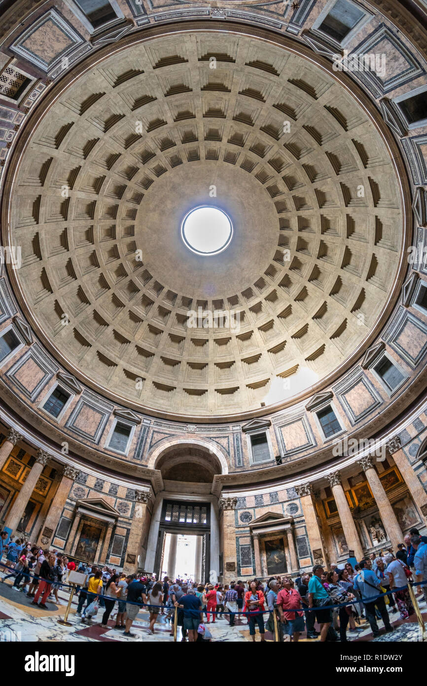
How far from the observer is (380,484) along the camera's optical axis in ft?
68.3

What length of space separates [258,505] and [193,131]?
87.8ft

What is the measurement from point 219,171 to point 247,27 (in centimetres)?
1281

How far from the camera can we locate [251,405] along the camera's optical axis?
3134 cm

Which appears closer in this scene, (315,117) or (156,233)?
(315,117)

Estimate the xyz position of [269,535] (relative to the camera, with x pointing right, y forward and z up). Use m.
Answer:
(3.36, 22.88, -11.41)

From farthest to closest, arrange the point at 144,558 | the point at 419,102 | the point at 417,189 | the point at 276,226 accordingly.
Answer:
the point at 276,226 → the point at 144,558 → the point at 417,189 → the point at 419,102

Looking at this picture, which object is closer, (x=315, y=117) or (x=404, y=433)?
(x=404, y=433)

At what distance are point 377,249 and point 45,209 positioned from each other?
22437mm

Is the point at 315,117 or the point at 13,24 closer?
the point at 13,24

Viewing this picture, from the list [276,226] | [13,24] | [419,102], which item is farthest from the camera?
[276,226]

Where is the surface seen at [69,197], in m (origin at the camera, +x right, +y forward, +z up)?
(-10.08, 26.89, 10.18)

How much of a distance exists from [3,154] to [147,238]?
14.6 meters

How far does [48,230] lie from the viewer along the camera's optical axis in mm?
26422

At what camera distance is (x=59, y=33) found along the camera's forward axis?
15727 millimetres

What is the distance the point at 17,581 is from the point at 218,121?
29.1 m

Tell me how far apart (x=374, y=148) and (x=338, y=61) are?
6146 millimetres

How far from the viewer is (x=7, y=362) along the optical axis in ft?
75.1

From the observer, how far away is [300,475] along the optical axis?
24.7 meters

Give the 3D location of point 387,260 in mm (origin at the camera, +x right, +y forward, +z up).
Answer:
(11526, 25453, 5429)

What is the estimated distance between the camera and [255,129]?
2792cm

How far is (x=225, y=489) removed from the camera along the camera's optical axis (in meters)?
26.0

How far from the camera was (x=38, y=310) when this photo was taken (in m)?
26.6
